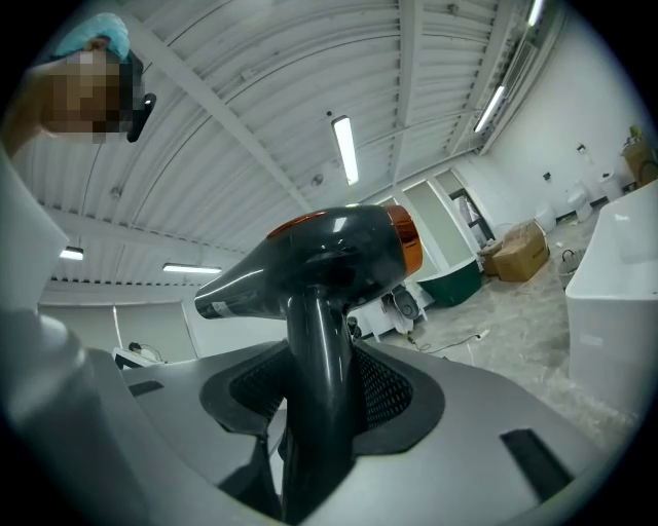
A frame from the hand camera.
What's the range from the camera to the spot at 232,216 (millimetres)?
About 2139 mm.
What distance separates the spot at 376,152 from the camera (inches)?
86.4 in or so.
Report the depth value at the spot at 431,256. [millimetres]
Maybe 2880 mm.
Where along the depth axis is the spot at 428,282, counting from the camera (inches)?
Somewhere near 92.9 in.
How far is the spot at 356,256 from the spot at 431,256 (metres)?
Estimated: 3.519 m.
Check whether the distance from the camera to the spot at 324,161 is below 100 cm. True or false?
False
